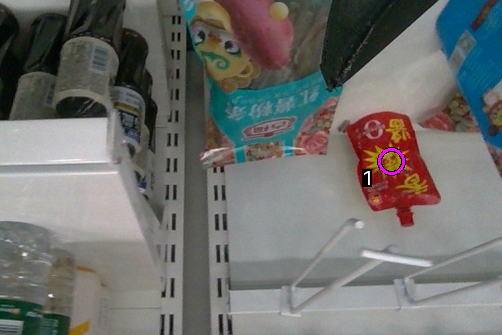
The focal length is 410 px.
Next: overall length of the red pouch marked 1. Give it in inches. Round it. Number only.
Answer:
7
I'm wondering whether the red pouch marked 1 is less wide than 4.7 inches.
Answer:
yes
